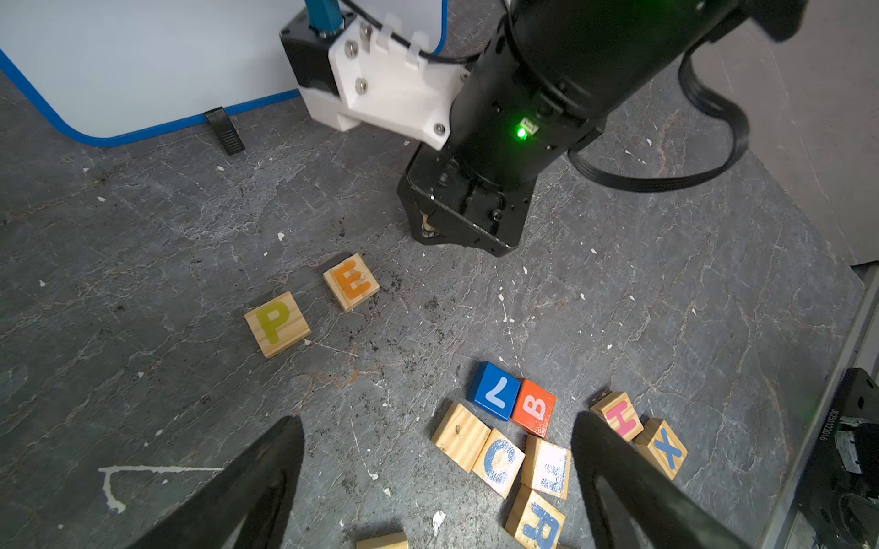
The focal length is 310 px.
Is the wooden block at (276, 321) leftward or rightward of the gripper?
Left
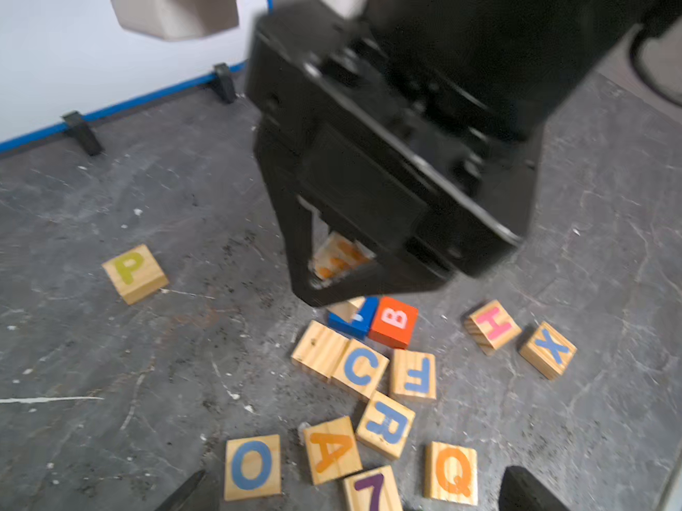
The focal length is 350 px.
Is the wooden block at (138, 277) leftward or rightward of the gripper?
Left
